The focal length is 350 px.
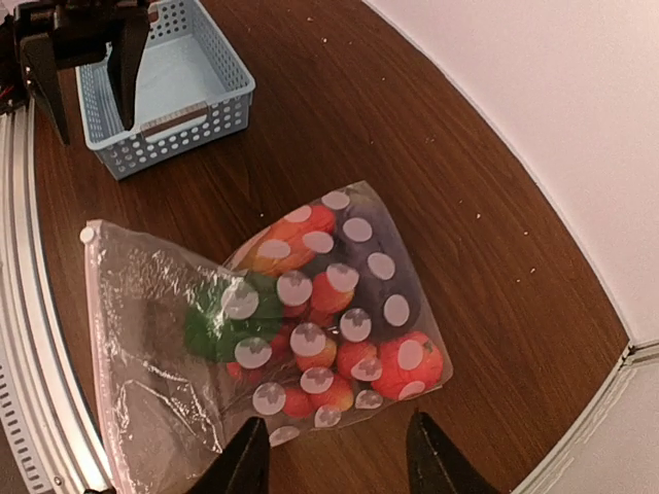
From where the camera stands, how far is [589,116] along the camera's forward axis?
1.326 feet

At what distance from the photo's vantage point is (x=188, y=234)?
373 mm

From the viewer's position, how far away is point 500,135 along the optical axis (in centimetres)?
54.6

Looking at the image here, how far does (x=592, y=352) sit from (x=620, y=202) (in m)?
0.233

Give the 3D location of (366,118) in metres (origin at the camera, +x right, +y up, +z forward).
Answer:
(0.046, 0.186, 0.493)

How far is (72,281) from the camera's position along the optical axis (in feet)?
1.055

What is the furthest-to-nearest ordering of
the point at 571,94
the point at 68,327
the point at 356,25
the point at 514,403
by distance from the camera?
the point at 356,25 > the point at 571,94 > the point at 514,403 > the point at 68,327

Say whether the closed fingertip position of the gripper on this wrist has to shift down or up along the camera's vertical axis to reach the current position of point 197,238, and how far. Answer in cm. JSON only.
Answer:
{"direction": "up", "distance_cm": 6.2}

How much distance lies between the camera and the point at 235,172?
416mm

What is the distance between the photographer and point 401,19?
2.065 ft

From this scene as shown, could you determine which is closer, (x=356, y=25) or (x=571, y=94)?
(x=571, y=94)

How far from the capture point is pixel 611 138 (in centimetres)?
38.6

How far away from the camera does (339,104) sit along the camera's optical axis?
1.626 feet

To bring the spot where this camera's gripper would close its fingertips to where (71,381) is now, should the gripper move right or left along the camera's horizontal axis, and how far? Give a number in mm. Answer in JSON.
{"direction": "left", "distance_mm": 282}

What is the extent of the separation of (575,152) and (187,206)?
0.569 m

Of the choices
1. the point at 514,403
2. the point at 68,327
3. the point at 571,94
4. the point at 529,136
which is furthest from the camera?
the point at 529,136

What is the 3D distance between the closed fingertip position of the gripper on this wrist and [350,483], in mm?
280

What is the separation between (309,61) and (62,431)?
0.625 meters

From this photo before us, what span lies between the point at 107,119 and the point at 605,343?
826 mm

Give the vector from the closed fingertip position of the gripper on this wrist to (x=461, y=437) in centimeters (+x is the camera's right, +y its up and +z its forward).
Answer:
(14.2, -16.3, 24.4)

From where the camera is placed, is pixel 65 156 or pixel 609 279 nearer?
pixel 65 156

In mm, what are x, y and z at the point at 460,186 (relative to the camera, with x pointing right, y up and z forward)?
(181, 84, 475)

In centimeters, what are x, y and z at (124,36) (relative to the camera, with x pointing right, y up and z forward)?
(-14.3, 14.2, 17.8)

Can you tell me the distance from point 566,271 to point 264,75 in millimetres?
561

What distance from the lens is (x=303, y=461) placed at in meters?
0.301

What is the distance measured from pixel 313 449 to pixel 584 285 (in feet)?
1.519

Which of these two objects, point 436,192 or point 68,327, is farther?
point 436,192
